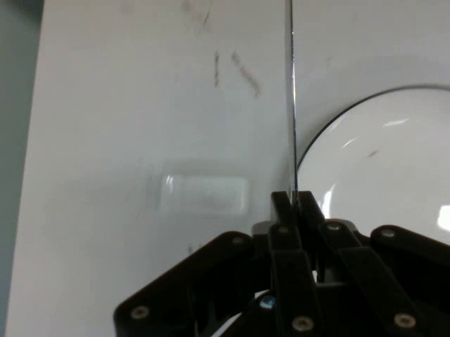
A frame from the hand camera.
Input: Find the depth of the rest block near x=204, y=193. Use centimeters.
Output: 36.4 centimeters
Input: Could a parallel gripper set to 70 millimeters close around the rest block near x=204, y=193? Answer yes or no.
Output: Yes
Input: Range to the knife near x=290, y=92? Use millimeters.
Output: 358 millimeters
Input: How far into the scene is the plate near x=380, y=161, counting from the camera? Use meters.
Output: 0.330 meters
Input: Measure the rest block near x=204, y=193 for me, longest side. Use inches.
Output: 3.1 inches
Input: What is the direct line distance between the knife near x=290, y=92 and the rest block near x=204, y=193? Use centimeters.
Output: 11.2 centimeters
